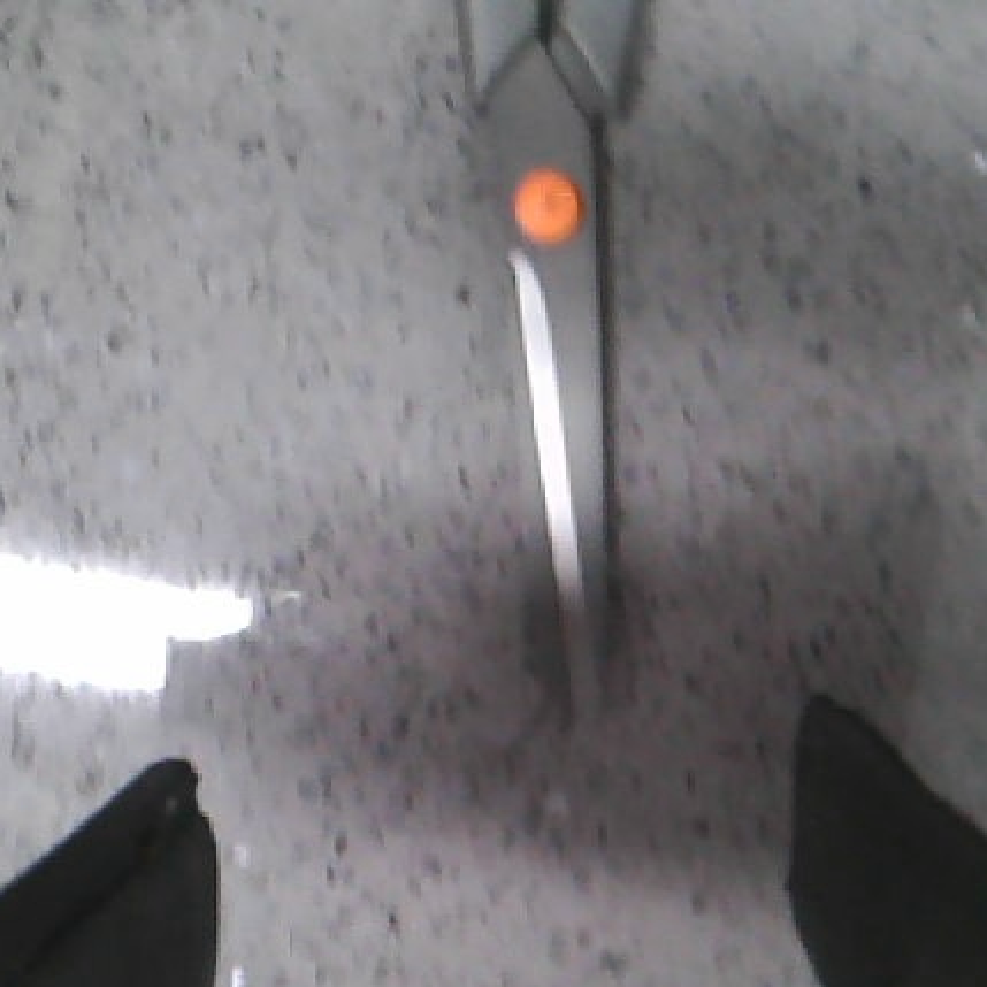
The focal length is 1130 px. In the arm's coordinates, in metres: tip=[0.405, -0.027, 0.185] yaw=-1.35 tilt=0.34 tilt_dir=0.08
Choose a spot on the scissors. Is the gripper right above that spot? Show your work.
Scissors: pixel (551, 63)
Spot straight below the gripper: (493, 710)
Error right in the image ≈ 0.011 m
Error up in the image ≈ 0.101 m
Image right, in the arm's axes = (cos(yaw), sin(yaw)) = (cos(-1.35), sin(-1.35)) = (0.219, -0.976)
Image up, in the arm's axes = (-sin(yaw), cos(yaw)) = (0.976, 0.219)
Move = error right * image right + error up * image up = 0.011 * (0.219, -0.976) + 0.101 * (0.976, 0.219) = (0.101, 0.011) m
Goal = tip + move = (0.405, -0.027) + (0.101, 0.011) = (0.506, -0.016) m
Distance to move = sqrt(0.101^2 + 0.011^2) = 0.102 m
Lined up (within 0.02 m)? 0.102 >= 0.02, so no
